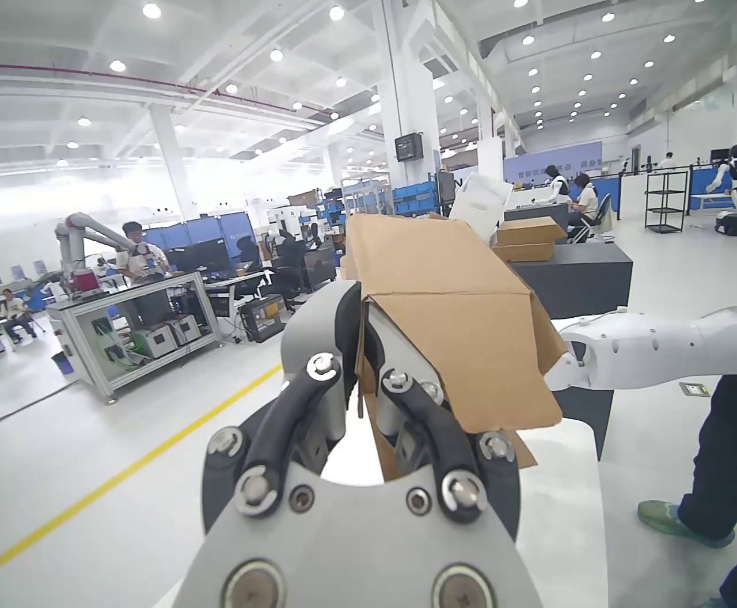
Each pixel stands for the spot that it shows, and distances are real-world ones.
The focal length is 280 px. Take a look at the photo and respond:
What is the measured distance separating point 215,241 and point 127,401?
1.750 meters

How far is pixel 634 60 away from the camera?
15.828 ft

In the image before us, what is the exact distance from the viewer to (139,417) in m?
2.091

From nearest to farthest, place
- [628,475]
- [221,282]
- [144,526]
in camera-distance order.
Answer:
[628,475]
[144,526]
[221,282]

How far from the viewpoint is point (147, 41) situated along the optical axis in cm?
374.2

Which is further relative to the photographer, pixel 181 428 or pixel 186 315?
pixel 186 315

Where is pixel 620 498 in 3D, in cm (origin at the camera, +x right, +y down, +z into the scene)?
(103.6, 75.8, 98.1)

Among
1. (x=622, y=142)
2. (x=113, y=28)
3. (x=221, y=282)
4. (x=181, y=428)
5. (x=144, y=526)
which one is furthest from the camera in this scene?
(x=622, y=142)

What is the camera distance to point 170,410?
2.110 metres

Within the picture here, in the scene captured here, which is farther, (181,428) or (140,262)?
(140,262)

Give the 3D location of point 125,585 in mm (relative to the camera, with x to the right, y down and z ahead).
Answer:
(-948, 1127, 965)

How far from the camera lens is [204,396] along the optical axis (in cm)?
221.5

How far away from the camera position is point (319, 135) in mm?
6685

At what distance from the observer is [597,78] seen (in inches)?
213.71

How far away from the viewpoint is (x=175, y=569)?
3.356 feet

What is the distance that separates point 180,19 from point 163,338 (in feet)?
15.030

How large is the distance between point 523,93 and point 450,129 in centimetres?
180.4

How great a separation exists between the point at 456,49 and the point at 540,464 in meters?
6.988

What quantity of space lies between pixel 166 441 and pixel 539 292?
230.4 centimetres

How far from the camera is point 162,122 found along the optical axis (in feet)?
16.947

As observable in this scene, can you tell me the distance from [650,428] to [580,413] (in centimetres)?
50.7

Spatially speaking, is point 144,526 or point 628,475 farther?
point 144,526

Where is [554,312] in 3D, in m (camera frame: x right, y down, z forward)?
(0.743, 0.021, 1.023)
